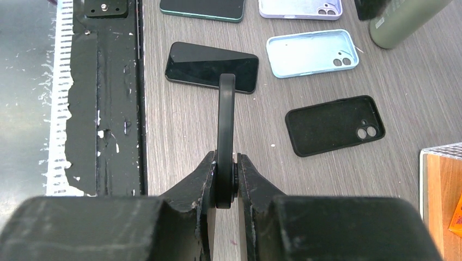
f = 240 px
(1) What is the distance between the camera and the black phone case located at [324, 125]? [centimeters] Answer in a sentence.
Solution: From the lens, the black phone case located at [324, 125] is about 37.3 cm away.
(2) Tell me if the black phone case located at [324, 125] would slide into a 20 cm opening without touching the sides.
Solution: yes
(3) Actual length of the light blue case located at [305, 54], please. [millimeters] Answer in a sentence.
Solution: Tip to tip, the light blue case located at [305, 54] measures about 153 mm.
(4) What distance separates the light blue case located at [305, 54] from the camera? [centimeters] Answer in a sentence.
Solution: From where the picture was taken, the light blue case located at [305, 54] is about 40.4 cm away.
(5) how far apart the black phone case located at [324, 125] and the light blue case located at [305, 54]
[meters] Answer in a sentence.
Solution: The light blue case located at [305, 54] lies at a distance from the black phone case located at [324, 125] of about 0.129 m.
